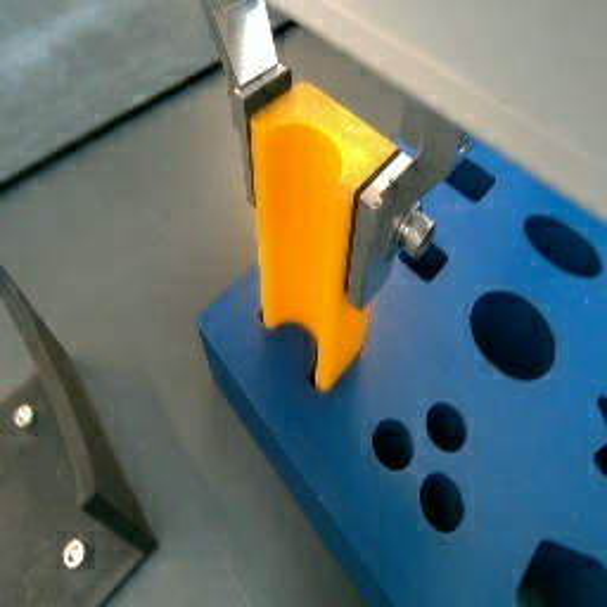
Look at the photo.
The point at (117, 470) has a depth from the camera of eight inches.
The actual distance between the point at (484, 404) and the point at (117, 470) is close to eight inches.
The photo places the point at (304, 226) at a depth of six inches.
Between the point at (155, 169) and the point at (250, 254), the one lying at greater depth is the point at (155, 169).
